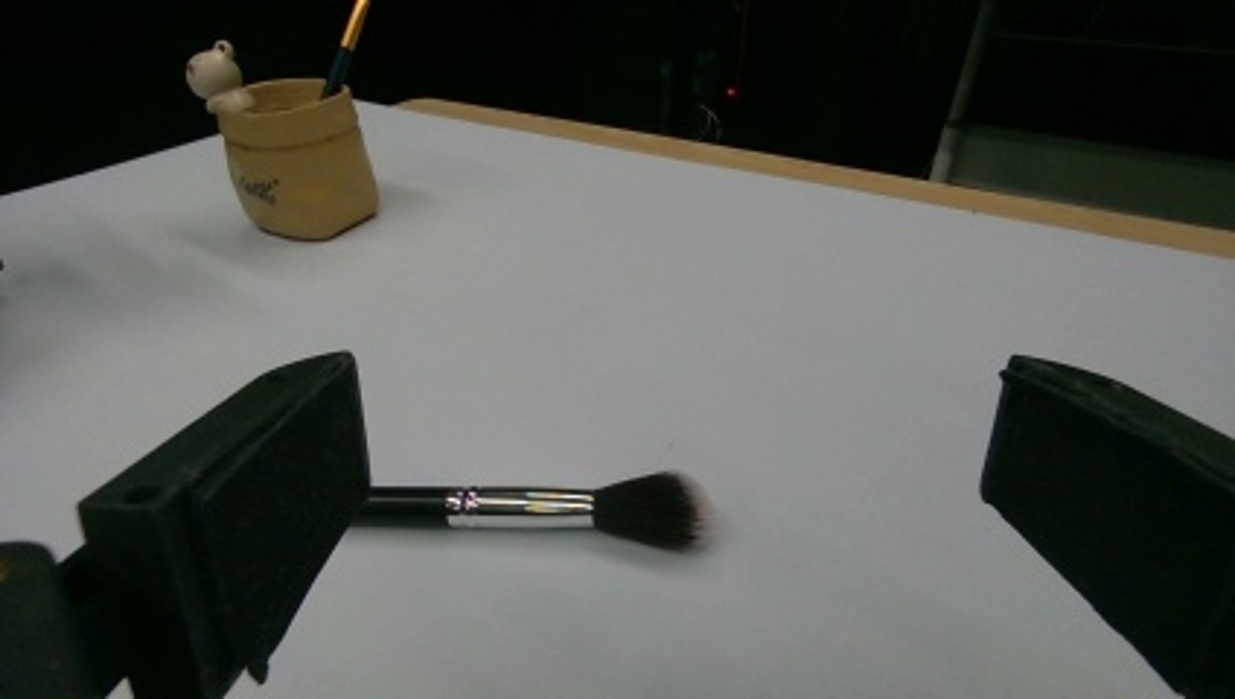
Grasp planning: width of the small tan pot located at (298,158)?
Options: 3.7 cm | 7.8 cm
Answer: 7.8 cm
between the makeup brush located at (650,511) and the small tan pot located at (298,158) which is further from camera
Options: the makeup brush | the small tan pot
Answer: the small tan pot
